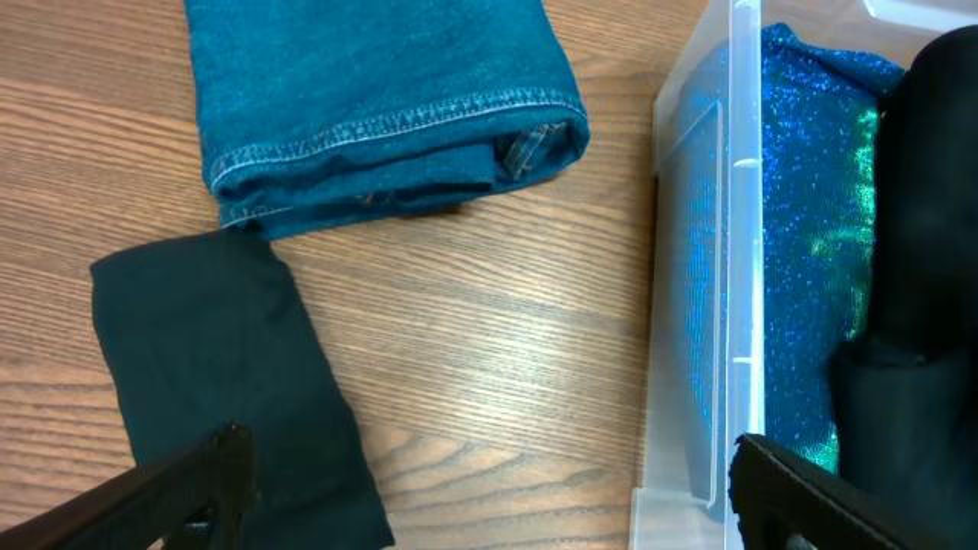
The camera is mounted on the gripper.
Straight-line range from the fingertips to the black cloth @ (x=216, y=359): 20.9 cm.
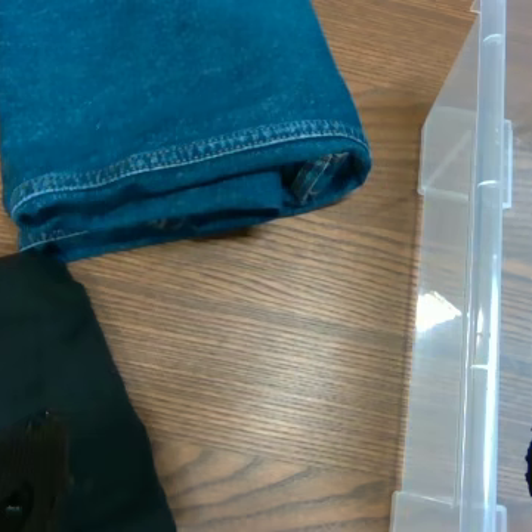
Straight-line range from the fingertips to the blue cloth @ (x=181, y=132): 21.0 cm.
